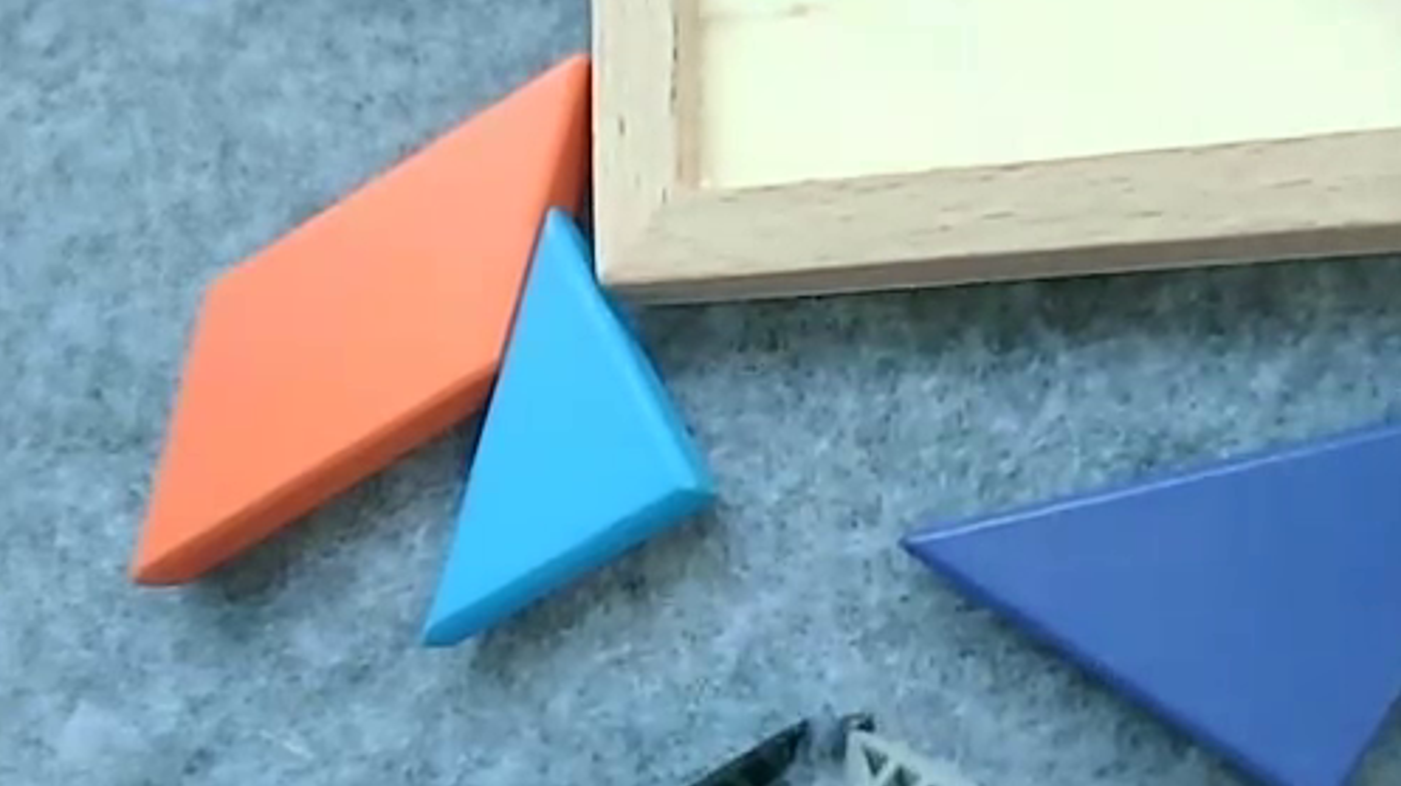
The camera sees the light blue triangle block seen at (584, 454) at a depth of 13.2 centimetres.
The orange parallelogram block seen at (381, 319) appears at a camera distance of 13.6 centimetres.
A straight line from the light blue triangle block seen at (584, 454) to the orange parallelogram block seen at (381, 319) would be 2.7 centimetres long.
